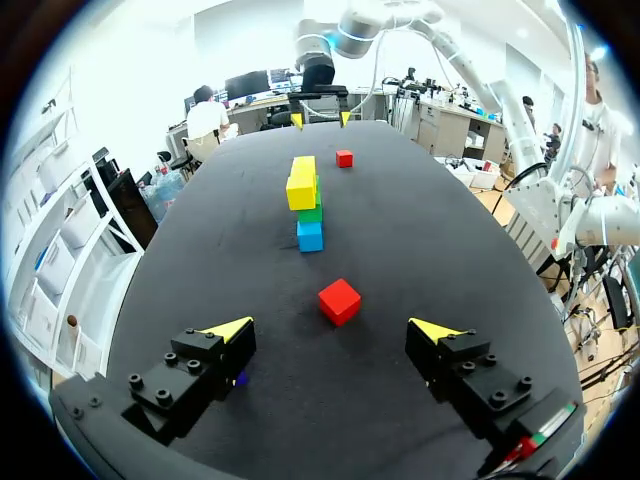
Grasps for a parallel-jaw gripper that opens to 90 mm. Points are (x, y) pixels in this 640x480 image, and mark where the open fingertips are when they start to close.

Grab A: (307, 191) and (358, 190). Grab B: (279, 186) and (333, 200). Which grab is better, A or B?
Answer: B

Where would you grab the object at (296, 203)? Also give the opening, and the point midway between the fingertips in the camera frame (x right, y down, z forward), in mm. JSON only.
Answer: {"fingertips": [[278, 200], [328, 179]], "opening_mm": 80, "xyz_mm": [-33, -75, 277]}

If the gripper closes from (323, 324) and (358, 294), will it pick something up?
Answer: Yes

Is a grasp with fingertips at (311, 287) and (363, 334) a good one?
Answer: Yes

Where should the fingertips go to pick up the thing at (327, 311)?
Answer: [[318, 286], [365, 327]]

